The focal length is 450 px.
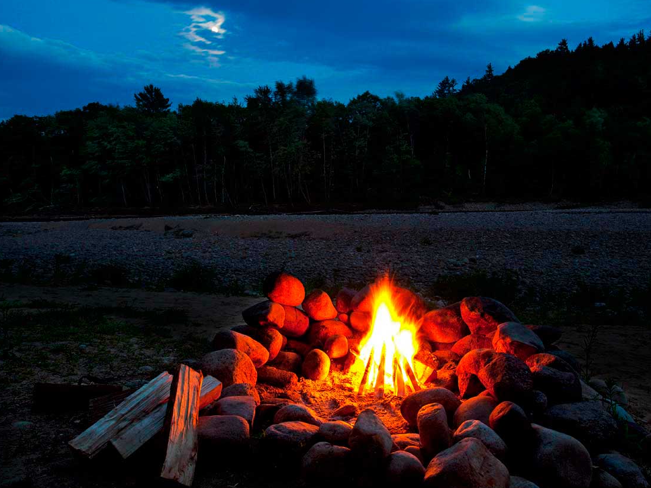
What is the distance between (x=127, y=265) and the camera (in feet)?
45.8

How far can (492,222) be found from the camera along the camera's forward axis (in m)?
21.6

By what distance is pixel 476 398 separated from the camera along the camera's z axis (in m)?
3.91

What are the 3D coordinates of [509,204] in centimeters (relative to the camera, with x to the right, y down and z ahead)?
(1553, -334, 3792)

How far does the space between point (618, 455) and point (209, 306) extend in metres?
6.91

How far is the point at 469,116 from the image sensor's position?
4619cm

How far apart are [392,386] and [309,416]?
1410 mm

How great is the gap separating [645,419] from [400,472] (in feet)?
9.38

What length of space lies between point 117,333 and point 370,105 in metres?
45.1

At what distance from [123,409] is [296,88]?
46.4 metres

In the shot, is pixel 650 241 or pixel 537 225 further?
pixel 537 225

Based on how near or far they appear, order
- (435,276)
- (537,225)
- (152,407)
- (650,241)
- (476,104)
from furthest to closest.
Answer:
(476,104), (537,225), (650,241), (435,276), (152,407)

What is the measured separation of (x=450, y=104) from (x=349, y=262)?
39.4 meters

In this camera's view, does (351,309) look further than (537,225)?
No

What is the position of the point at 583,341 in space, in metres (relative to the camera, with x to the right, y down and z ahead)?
(3.94, 1.49, 6.86)

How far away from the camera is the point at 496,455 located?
3.22 metres

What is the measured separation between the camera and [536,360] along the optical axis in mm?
4333

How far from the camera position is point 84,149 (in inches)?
1937

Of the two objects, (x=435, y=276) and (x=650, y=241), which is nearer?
(x=435, y=276)

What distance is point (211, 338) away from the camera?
6.73 meters

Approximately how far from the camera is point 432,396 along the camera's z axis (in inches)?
163

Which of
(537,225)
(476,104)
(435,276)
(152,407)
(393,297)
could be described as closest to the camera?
(152,407)

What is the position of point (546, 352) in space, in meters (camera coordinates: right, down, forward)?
(2.22, 1.09, 4.50)
